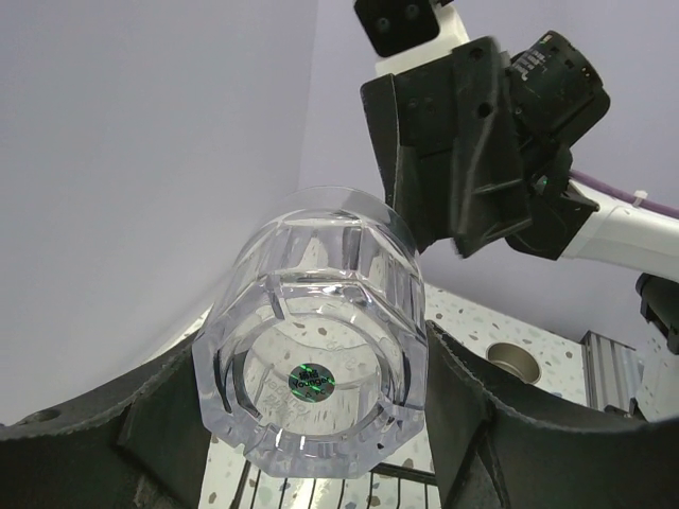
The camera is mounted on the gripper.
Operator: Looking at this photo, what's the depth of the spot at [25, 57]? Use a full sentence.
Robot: As far as I can tell, the spot at [25, 57] is 349 mm from the camera.
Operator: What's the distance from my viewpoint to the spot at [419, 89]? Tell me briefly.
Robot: The spot at [419, 89] is at a depth of 222 mm.
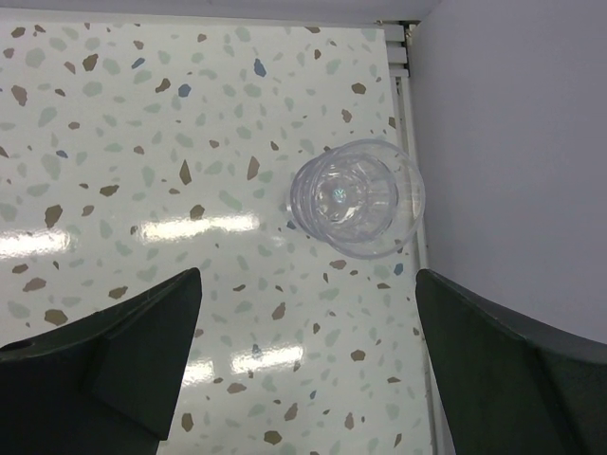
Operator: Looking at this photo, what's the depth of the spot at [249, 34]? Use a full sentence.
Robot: As far as I can tell, the spot at [249, 34] is 429 mm from the camera.
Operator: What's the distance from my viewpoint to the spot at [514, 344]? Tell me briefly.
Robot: The spot at [514, 344] is at a depth of 78 mm.
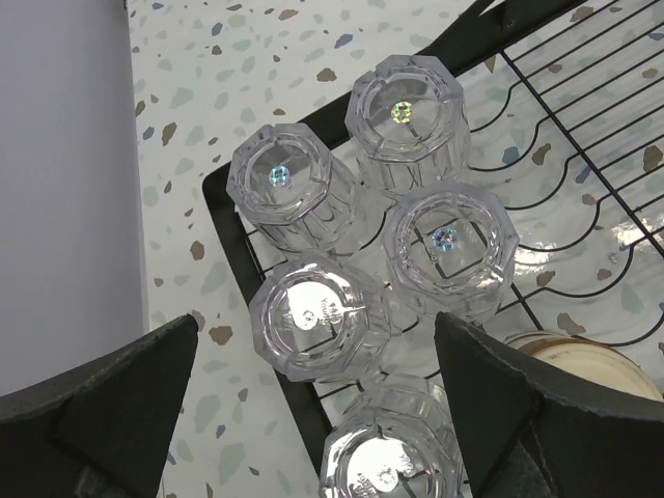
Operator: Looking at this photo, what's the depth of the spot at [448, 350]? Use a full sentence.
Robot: As far as I can tell, the spot at [448, 350] is 129 mm from the camera.
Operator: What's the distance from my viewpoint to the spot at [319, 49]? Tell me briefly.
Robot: The spot at [319, 49] is at a depth of 386 mm.
